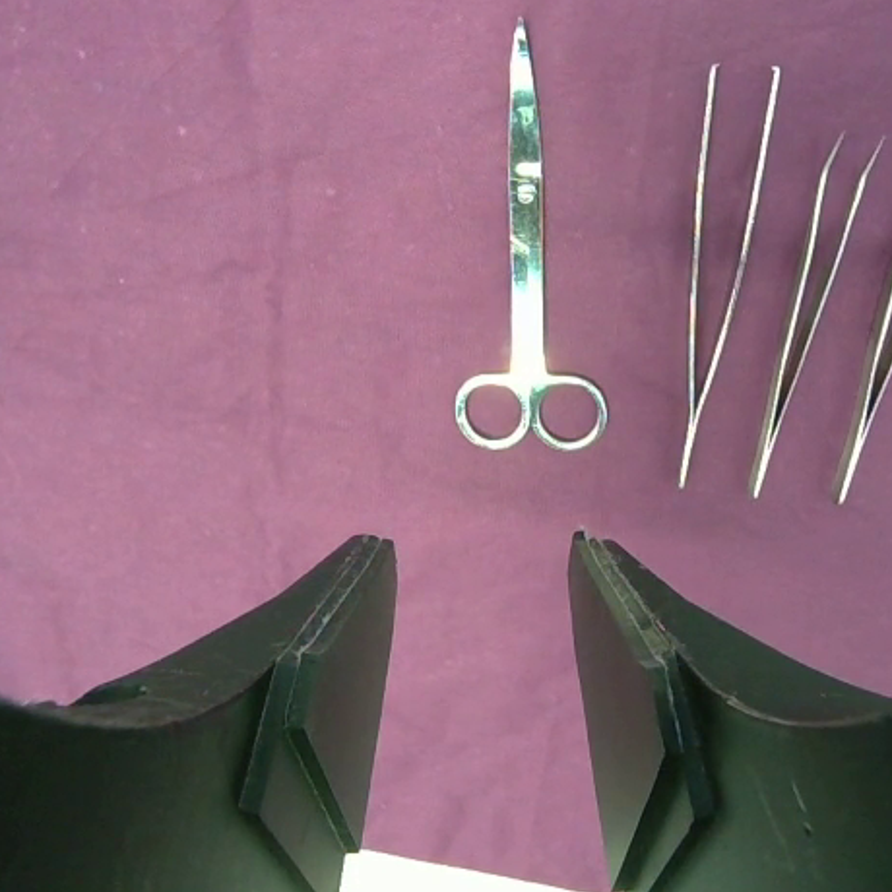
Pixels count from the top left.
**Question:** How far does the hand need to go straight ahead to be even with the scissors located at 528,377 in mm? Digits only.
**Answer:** 106

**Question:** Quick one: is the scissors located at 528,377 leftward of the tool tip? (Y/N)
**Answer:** N

